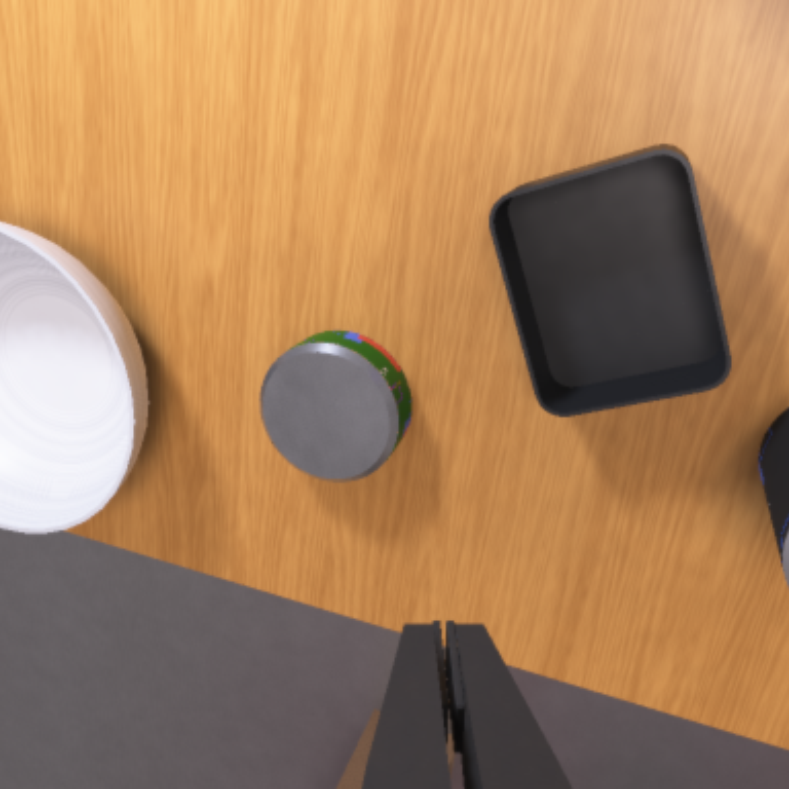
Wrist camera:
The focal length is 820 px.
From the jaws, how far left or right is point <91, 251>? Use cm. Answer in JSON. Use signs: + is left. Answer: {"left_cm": 19.4}
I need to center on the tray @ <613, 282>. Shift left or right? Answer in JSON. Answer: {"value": "right"}
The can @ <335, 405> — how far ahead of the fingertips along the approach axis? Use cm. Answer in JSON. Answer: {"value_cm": 31.3}
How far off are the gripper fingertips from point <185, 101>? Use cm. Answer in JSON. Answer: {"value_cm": 40.4}
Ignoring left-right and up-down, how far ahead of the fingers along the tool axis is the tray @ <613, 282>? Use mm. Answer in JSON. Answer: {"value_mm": 299}
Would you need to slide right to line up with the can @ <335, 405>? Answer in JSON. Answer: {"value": false}
